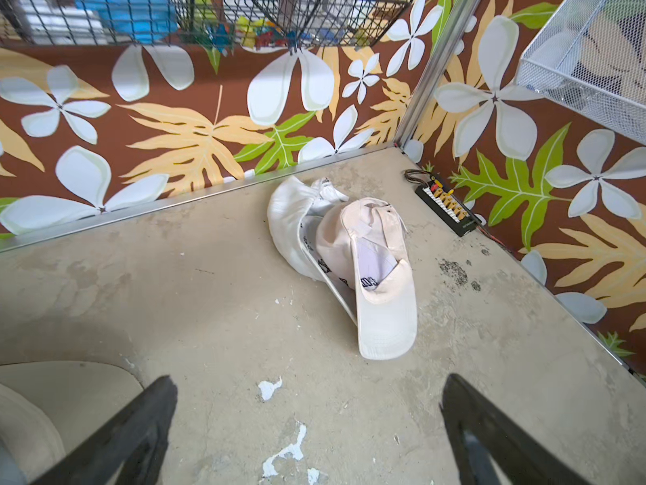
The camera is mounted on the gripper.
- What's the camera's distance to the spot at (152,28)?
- 21.5 cm
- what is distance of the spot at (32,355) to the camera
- 30.0 cm
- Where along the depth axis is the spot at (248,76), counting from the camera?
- 42.8 cm
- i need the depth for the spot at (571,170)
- 52.3 cm
